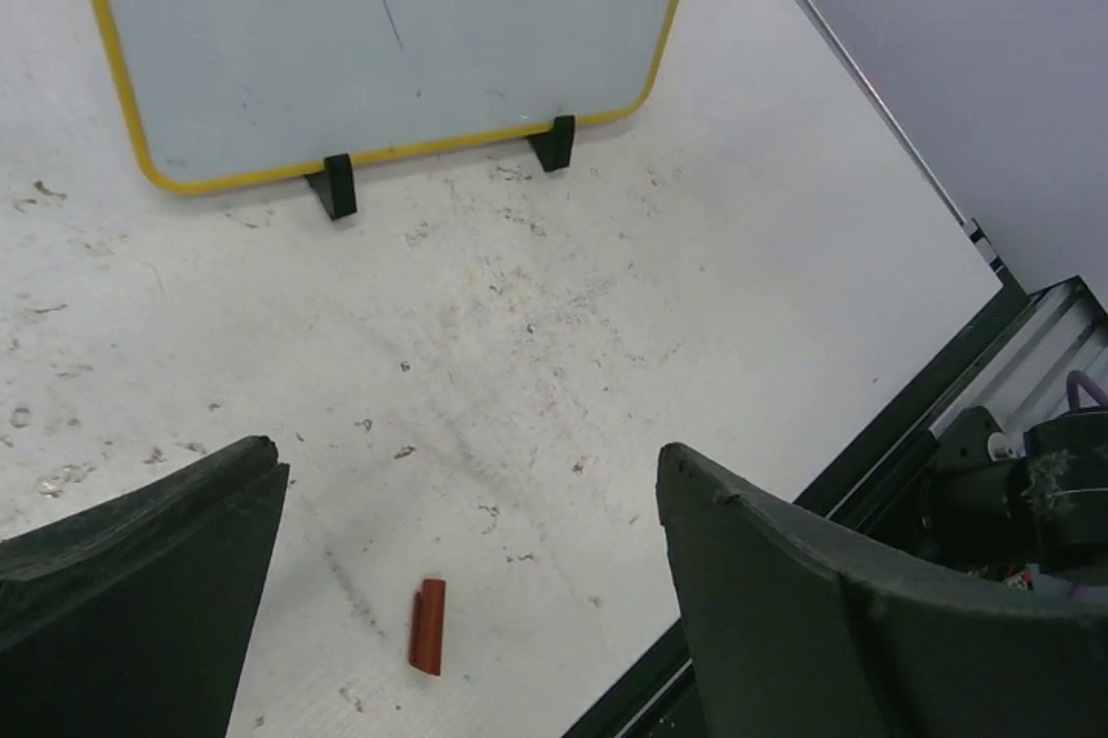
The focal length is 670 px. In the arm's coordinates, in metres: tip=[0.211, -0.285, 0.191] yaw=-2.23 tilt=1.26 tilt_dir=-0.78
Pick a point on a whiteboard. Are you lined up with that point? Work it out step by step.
Whiteboard: at (268, 85)
Where the gripper would land, going straight down: (338, 538)
Error right in the picture ≈ -0.060 m
Error up in the picture ≈ 0.188 m
Picture right, in the arm's axes = (cos(yaw), sin(yaw)) = (cos(-2.23), sin(-2.23)) = (-0.612, -0.790)
Picture up, in the arm's axes = (-sin(yaw), cos(yaw)) = (0.790, -0.612)
Move = error right × picture right + error up × picture up = -0.060 × (-0.612, -0.790) + 0.188 × (0.790, -0.612) = (0.185, -0.068) m
Goal = tip + move = (0.211, -0.285) + (0.185, -0.068) = (0.396, -0.353) m
Length of the move = √(0.185² + (-0.068)²) = 0.197 m
Lined up (within 0.02 m)? 0.197 ≥ 0.02, so no
